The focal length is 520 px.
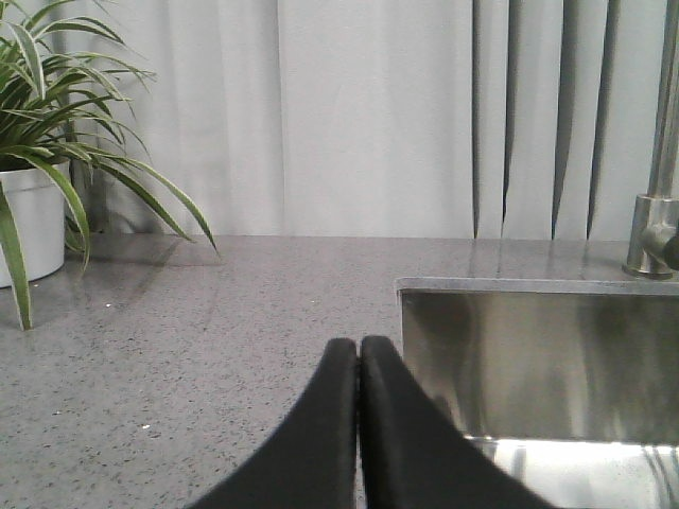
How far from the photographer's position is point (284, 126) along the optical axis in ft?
2.41

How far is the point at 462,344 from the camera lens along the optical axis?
60.5 cm

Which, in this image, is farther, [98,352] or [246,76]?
[246,76]

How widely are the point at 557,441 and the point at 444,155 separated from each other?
38.2 cm

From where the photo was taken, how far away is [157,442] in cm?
32.2

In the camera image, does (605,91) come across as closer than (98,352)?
No

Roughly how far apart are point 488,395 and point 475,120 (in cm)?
35.8

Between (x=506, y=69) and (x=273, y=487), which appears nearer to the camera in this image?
(x=273, y=487)

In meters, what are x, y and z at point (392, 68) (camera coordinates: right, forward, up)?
(0.087, 0.711, 0.222)

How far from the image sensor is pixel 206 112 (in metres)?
0.75

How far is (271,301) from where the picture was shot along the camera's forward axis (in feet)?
1.76

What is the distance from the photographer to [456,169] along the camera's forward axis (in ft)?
2.40

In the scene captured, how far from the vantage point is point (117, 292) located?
0.56 meters

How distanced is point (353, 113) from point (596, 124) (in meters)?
0.32

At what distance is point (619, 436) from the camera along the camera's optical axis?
23.92 inches

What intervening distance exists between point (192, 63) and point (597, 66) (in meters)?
0.54

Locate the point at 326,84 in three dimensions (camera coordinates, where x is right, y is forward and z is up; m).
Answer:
(-0.002, 0.718, 0.203)

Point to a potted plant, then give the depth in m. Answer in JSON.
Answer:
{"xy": [41, 159], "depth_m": 0.547}
